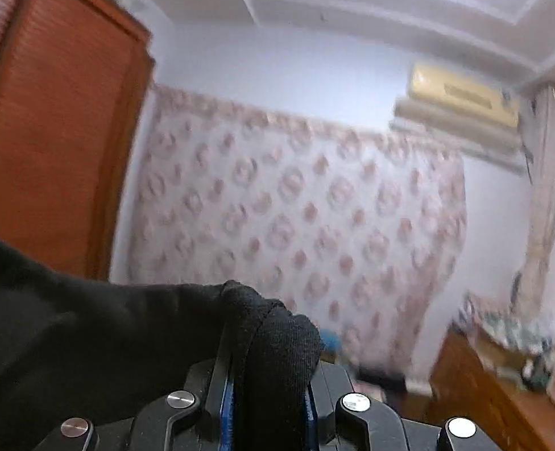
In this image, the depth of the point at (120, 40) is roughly 1235 millimetres.
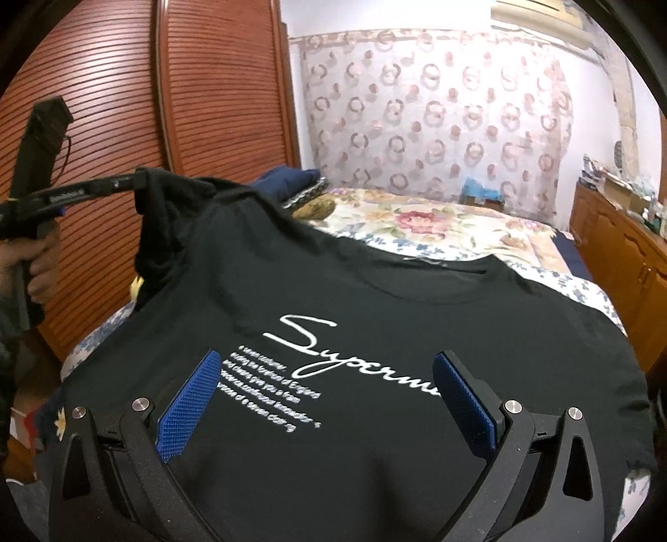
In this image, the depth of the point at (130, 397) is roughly 164 millimetres.
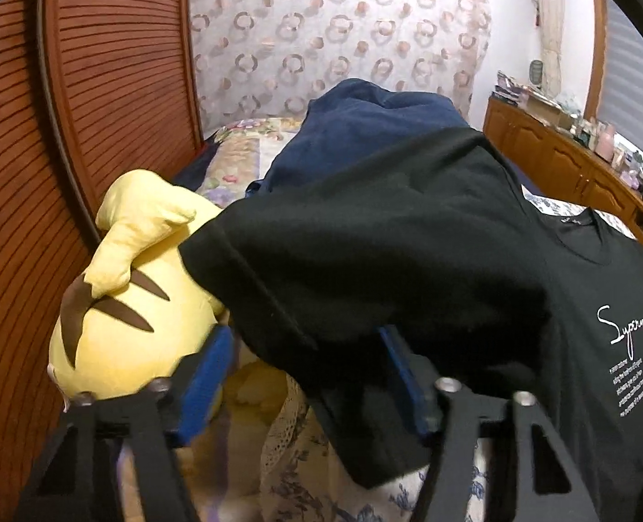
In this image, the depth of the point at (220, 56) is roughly 1426 millimetres.
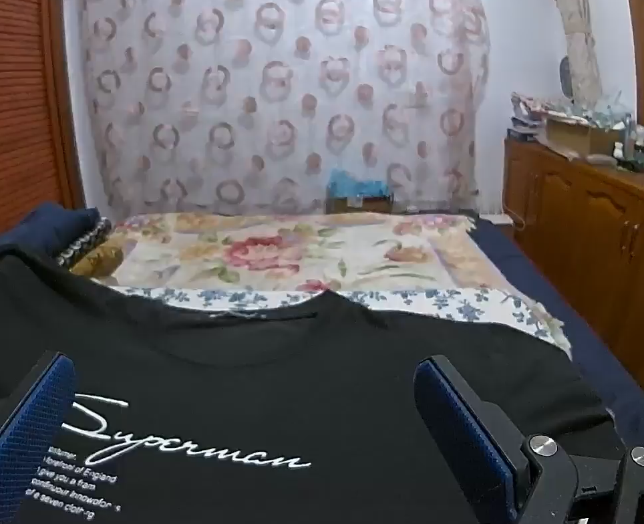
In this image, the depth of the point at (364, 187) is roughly 2106 millimetres.
